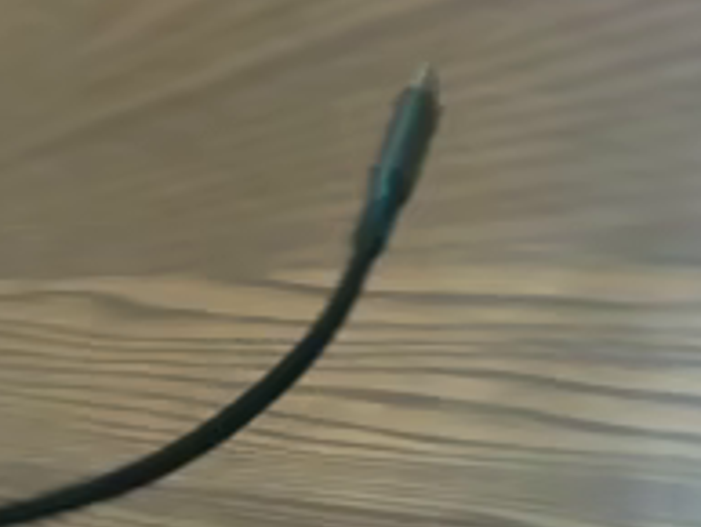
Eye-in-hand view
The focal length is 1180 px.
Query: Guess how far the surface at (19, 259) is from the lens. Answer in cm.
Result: 46.3 cm.
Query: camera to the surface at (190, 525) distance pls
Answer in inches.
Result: 14.5 in.
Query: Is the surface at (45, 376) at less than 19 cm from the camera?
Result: No.
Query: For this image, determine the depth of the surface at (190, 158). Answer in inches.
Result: 17.0 in.
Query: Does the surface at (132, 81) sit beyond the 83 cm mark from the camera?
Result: No.
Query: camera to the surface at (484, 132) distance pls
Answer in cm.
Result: 36.9 cm.
